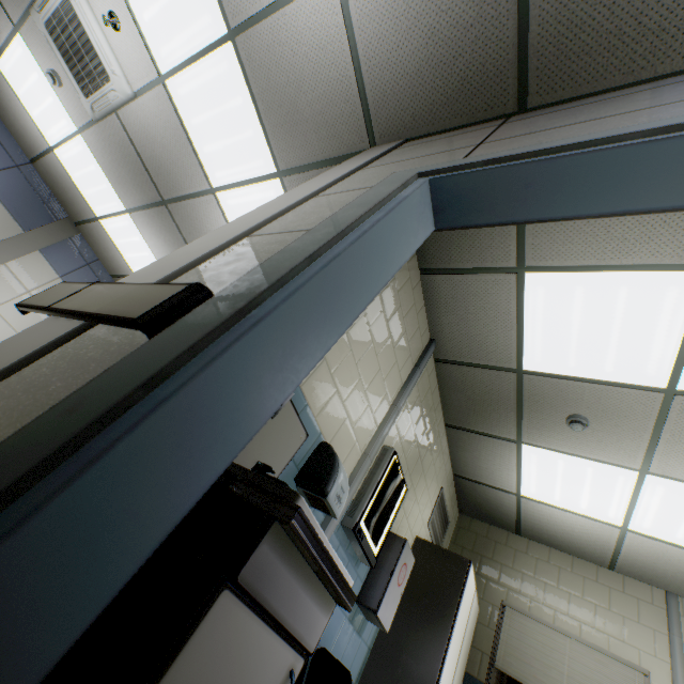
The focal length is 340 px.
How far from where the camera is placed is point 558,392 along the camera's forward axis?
3.02 metres

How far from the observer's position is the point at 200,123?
128 inches

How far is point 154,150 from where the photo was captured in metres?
3.80

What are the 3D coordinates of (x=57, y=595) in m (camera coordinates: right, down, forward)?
(-0.38, 0.34, 0.46)

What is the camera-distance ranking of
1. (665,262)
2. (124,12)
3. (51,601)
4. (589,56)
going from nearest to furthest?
(51,601) < (589,56) < (665,262) < (124,12)

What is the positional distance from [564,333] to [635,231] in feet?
2.81

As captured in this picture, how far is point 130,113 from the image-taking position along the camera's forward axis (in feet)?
12.0

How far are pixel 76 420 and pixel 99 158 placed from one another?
17.6ft

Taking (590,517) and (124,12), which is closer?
(124,12)

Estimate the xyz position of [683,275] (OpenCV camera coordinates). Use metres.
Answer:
(2.07, -0.41, 2.08)

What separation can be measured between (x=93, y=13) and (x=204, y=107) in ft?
4.32

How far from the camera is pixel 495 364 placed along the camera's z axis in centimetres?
319

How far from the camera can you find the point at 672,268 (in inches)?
82.6

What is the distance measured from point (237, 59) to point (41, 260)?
5.17 m

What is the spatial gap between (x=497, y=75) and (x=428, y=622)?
4084 mm

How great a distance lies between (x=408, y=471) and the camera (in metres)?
3.29

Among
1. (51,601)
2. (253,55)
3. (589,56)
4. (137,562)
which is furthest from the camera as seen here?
(253,55)

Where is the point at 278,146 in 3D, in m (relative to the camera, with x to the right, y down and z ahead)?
(-0.55, -1.70, 2.98)

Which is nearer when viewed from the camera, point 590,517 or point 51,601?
point 51,601

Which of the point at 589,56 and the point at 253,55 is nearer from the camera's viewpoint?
the point at 589,56

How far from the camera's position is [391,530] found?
309 centimetres

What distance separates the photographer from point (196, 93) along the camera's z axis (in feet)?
10.1

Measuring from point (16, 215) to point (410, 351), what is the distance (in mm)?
6508
